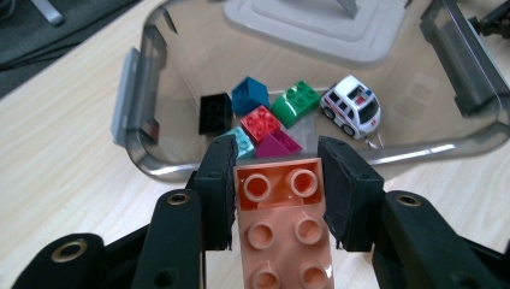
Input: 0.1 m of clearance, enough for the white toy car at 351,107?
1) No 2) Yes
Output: 2) Yes
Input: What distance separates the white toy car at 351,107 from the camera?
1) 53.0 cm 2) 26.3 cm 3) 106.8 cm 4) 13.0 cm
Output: 2) 26.3 cm
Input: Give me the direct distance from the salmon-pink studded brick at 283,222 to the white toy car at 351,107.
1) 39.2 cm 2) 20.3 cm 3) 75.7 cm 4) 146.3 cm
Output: 2) 20.3 cm
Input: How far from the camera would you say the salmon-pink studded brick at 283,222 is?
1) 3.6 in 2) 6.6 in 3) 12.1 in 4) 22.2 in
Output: 1) 3.6 in
